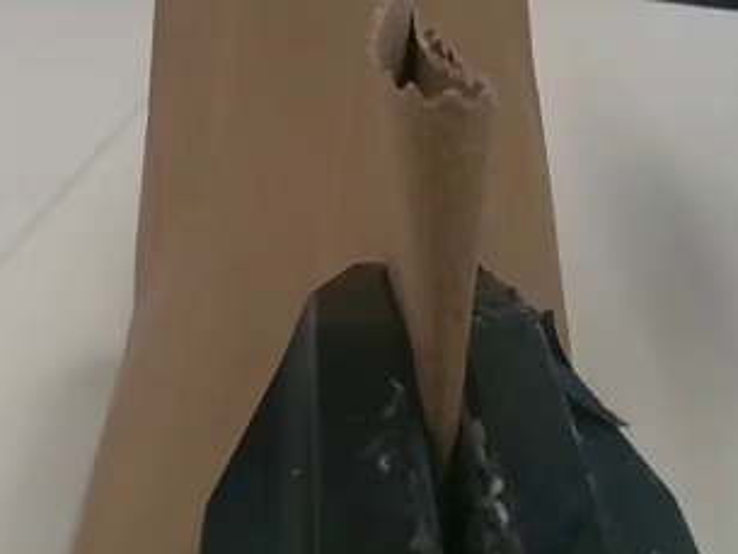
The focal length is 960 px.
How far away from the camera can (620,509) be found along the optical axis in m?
0.064

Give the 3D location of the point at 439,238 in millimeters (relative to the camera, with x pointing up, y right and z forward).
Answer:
(3, 5, 69)

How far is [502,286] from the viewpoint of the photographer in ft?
0.251

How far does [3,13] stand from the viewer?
1.749 ft

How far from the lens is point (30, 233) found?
349mm

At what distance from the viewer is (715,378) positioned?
32.2 cm

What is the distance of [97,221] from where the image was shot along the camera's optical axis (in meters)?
0.360

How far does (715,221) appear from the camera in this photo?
1.334 ft

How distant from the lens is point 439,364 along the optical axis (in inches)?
2.71

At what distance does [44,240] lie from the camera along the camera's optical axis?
34.6cm

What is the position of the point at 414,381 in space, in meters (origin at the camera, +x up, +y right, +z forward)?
(-0.007, 0.003, 0.068)

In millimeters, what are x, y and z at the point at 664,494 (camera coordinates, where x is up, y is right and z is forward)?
(-15, 20, 66)

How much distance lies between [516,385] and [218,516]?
0.022 metres
